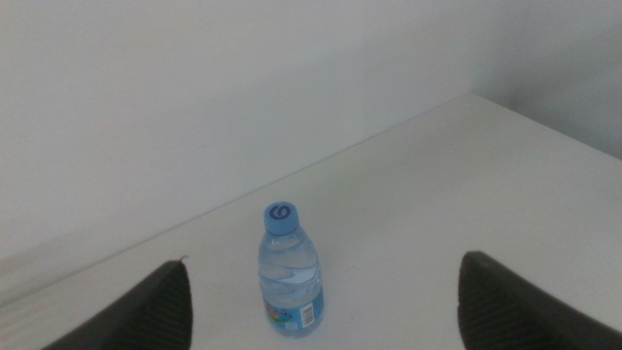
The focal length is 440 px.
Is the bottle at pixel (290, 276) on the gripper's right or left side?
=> Left.
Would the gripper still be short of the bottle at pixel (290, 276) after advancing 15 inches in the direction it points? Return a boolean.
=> False
